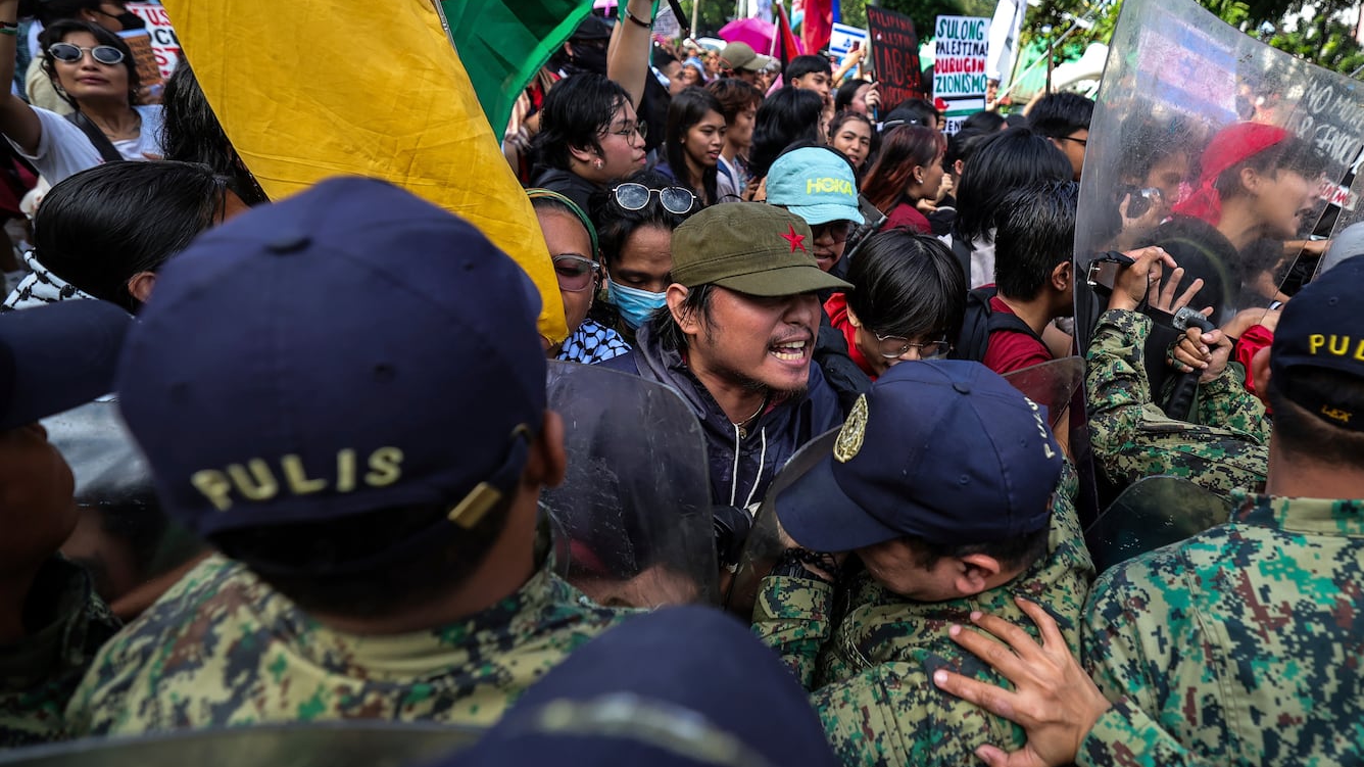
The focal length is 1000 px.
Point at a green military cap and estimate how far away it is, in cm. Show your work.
Pixel: (748, 251)
Edges: (672, 240), (849, 286)
Apparent size = √((849 - 672)² + (286 - 240)²) = 183 px
Physical size ≈ 24.2 cm
Distance = focal length · physical size / apparent size = 1000 · 24.2 / 183 = 132.2 cm
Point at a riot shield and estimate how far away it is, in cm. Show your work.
Pixel: (1209, 150)
Edges: (1213, 16), (1216, 320)
Apparent size = √((1216 - 1213)² + (320 - 16)²) = 304 px
Physical size ≈ 43.6 cm
Distance = focal length · physical size / apparent size = 1000 · 43.6 / 304 = 143.4 cm
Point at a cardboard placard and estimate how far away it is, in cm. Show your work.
Pixel: (894, 55)
Edges: (884, 8), (903, 101)
Apparent size = √((903 - 884)² + (101 - 8)²) = 95 px
Physical size ≈ 43.3 cm
Distance = focal length · physical size / apparent size = 1000 · 43.3 / 95 = 455.8 cm
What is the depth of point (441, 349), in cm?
59.0
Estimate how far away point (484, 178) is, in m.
1.136
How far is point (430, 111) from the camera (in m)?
1.115
